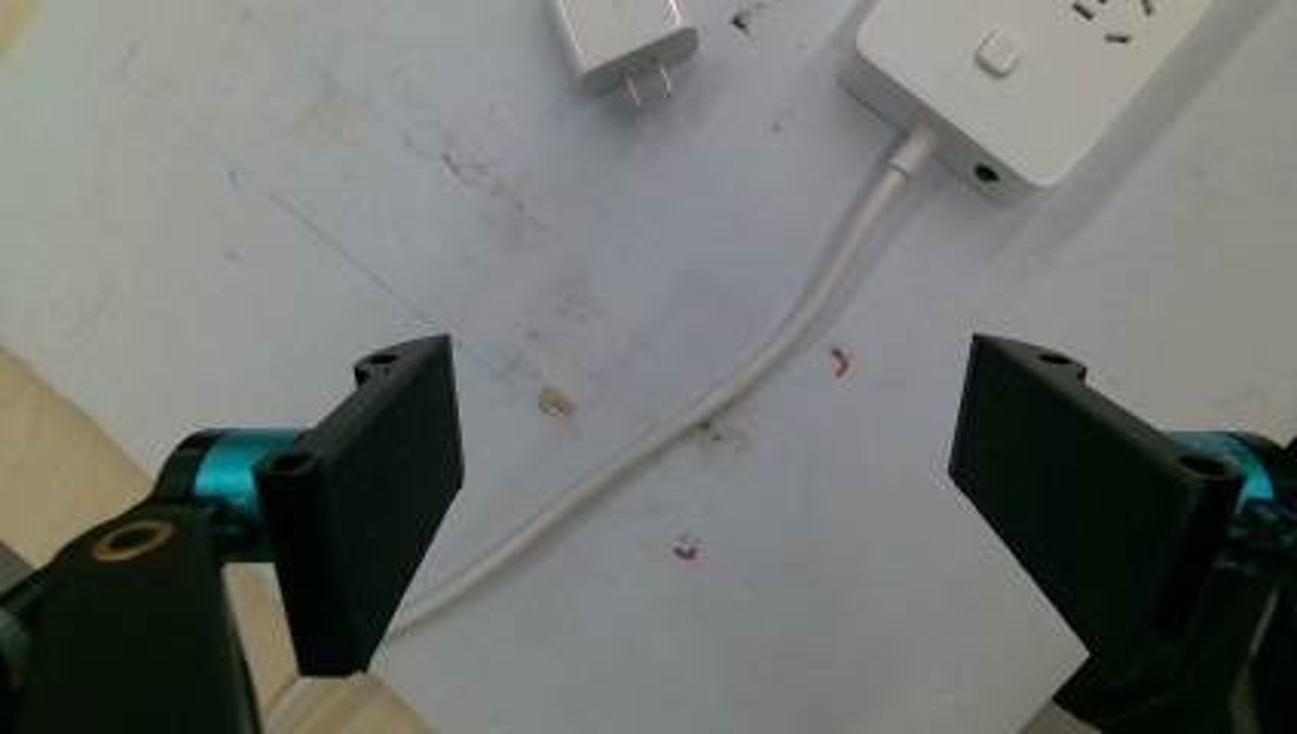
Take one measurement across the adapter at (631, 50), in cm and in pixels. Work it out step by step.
Actual size ≈ 4.7 cm
Edge pixels: (567, 50), (692, 50)
Size in pixels = 692 − 567 = 125 px
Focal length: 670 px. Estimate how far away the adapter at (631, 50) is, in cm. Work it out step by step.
Distance = focal length × actual size ÷ size in pixels = 670 × 4.7 ÷ 125 = 25.2 cm
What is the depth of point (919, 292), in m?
0.252
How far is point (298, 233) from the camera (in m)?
0.274
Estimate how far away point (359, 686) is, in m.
0.278
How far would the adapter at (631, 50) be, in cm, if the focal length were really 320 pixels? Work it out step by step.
Distance = focal length × actual size ÷ size in pixels = 320 × 4.7 ÷ 125 = 12.0 cm
